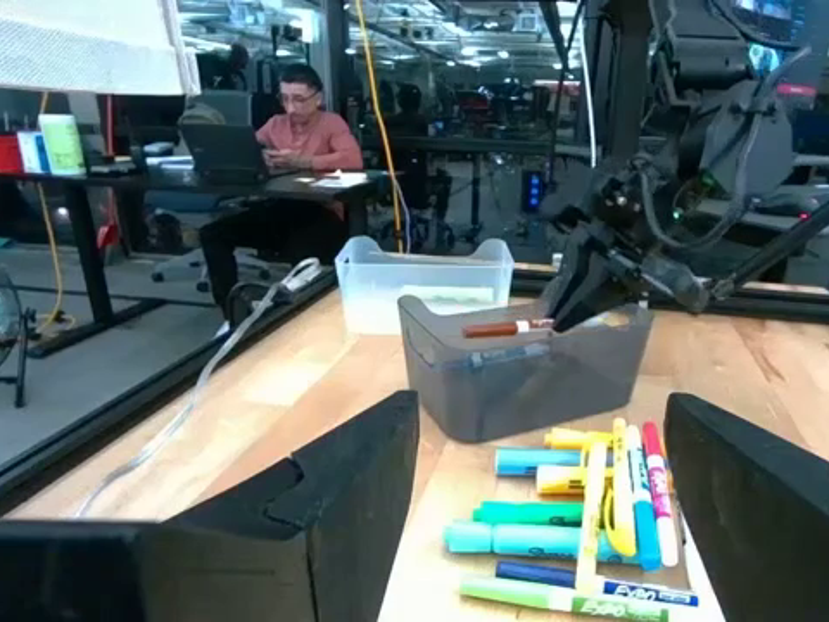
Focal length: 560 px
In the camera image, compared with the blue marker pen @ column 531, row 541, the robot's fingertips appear higher.
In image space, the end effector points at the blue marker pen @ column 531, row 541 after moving down.
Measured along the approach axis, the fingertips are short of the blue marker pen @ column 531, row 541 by 16 centimetres.
